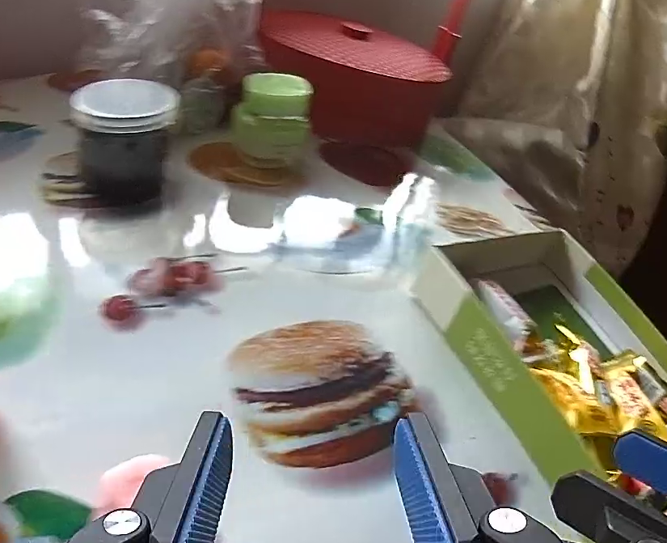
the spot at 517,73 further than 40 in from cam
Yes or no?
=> no
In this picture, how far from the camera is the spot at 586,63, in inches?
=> 26.6 in
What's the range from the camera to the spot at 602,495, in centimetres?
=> 12.8 cm
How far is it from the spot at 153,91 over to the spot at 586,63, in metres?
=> 0.678 m
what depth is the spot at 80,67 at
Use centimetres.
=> 38.3 cm
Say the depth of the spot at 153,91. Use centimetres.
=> 30.7 cm
